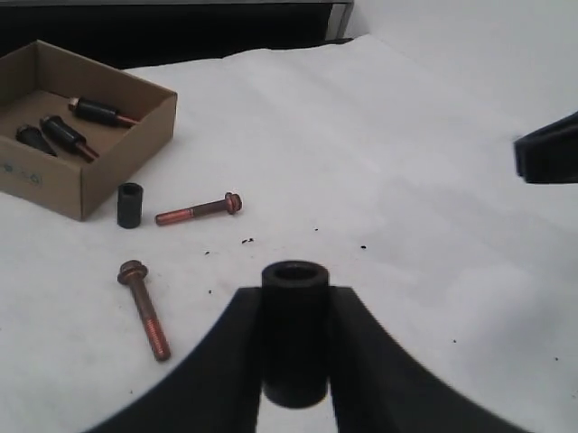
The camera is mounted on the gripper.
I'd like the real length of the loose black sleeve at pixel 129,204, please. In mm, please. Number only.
36
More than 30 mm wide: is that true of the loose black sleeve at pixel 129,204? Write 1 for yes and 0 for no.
0
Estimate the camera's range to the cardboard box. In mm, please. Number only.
352
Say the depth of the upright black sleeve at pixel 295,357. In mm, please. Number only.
104
